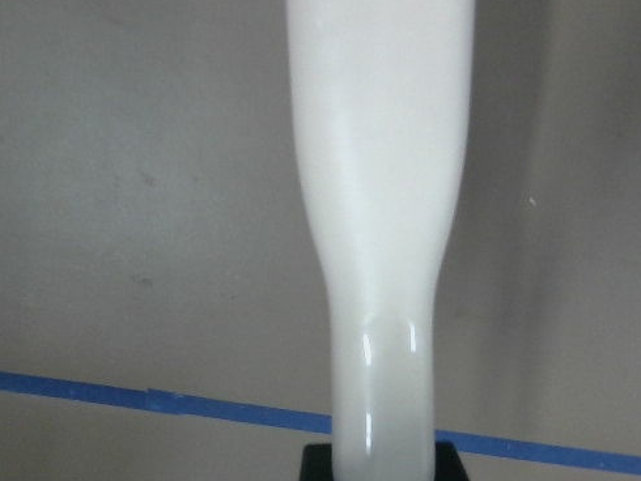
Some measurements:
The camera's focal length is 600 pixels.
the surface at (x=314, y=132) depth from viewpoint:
12.5 centimetres
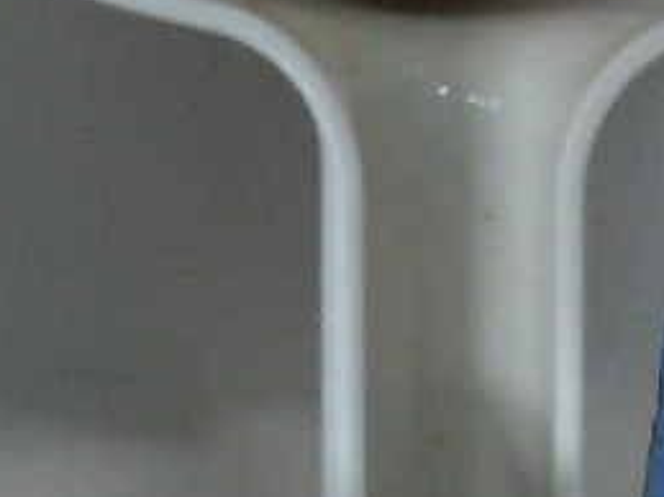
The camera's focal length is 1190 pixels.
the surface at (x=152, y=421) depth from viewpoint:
21.2 centimetres
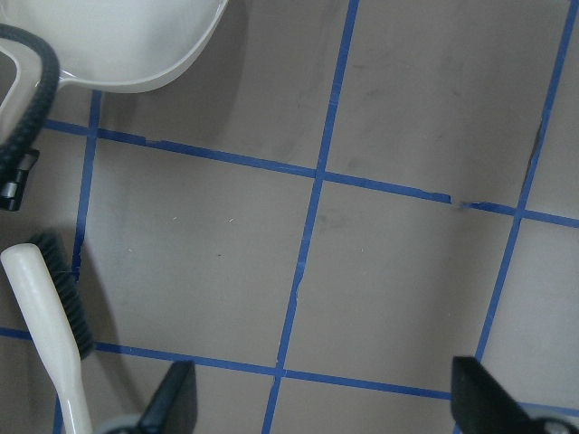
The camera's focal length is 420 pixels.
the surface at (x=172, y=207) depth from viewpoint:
45.6 centimetres
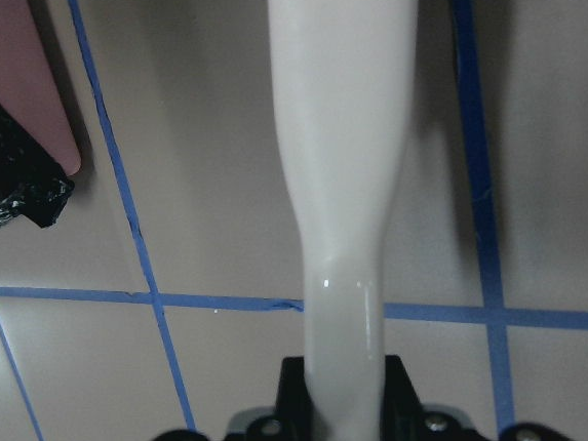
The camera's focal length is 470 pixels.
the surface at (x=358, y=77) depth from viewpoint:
11.5 centimetres
